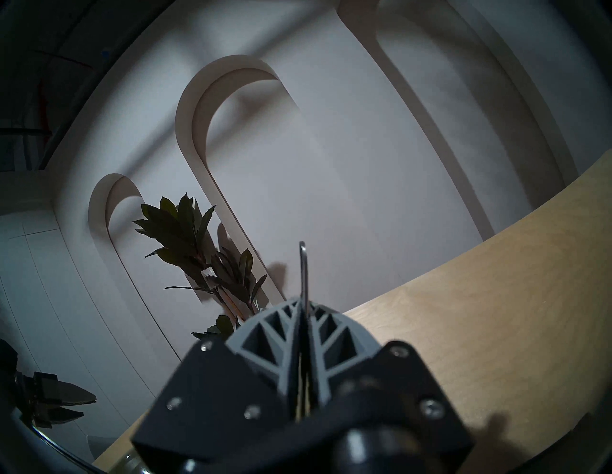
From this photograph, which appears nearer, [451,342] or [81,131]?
[451,342]

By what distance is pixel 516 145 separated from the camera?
119.6 centimetres

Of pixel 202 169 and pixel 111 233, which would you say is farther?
pixel 111 233

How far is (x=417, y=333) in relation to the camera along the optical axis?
10.40 inches

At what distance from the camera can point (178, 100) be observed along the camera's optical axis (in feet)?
4.742

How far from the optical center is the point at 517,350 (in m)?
0.155

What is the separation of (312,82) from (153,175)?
1.255 metres

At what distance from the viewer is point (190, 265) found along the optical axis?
1.328 m

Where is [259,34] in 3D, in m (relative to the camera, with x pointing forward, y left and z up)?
(1.277, 0.269, 1.269)

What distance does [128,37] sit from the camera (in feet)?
4.748

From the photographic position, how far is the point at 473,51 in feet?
3.817

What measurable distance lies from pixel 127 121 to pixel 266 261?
5.036 ft

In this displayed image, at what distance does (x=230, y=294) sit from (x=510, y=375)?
1.523 m

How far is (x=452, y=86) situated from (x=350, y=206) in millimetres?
983

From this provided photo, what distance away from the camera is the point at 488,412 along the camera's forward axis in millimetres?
128

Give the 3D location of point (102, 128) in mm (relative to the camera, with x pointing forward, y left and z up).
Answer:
(1640, 1676, 913)

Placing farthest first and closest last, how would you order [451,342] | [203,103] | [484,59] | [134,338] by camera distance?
[134,338] → [203,103] → [484,59] → [451,342]

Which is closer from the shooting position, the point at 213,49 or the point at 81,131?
the point at 213,49

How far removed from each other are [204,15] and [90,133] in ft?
4.544

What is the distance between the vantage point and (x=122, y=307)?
1.866 metres

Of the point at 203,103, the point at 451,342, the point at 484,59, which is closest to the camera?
the point at 451,342

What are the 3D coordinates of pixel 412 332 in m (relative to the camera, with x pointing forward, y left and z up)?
(0.270, -0.134, -0.117)

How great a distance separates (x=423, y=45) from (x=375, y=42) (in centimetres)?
30.5
